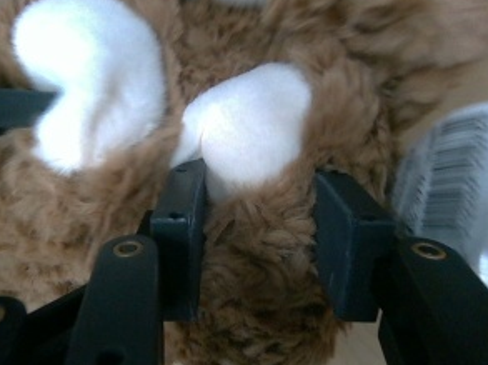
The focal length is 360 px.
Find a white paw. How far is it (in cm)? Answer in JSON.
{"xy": [242, 119], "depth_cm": 8.1}
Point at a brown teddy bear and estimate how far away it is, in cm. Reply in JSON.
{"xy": [267, 74], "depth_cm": 8.4}
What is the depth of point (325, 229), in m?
0.080
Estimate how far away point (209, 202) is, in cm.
8.6
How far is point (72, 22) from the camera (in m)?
0.089
